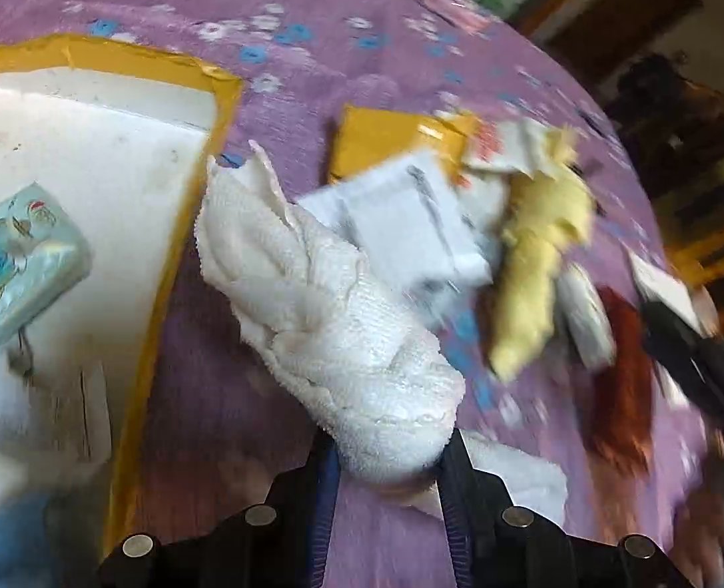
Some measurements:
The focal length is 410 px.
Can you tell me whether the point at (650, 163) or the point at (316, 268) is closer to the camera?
The point at (316, 268) is closer.
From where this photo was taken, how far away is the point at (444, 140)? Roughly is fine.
Its depth is about 20 cm.
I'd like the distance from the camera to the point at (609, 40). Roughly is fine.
It's roughly 327 cm from the lens.
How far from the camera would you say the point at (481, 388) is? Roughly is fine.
It's roughly 22 cm from the lens.
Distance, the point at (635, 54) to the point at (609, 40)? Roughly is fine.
About 34 cm.
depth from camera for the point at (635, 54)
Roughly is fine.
Somewhere near 322 cm.
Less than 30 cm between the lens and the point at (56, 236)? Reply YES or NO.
YES
